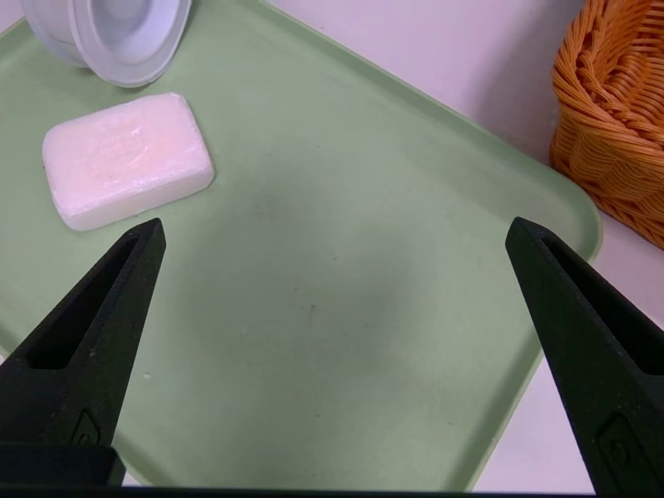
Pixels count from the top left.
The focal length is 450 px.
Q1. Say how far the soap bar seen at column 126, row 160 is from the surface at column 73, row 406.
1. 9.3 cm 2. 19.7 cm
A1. 2.

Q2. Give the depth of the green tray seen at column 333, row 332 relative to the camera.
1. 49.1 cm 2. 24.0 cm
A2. 2.

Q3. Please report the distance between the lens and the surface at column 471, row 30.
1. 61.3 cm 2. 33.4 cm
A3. 2.

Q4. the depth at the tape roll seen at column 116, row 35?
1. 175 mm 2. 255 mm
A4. 2.

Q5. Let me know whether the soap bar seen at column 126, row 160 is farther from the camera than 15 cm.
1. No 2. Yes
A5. 2.

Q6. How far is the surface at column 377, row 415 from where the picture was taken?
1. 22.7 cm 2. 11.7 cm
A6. 1.

